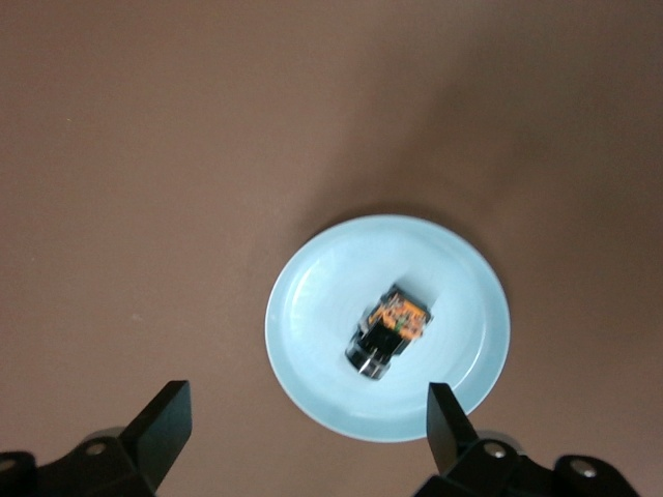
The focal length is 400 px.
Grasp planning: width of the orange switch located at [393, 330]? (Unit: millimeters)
Around 36 mm, I'd say.
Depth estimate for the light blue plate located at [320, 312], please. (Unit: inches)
12.5 in, roughly.
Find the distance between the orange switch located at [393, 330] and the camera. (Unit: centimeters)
Looks like 28.6 cm.
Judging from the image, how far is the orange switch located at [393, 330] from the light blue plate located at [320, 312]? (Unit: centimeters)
Looks like 6.2 cm.
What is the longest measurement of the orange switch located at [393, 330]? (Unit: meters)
Probably 0.065 m.
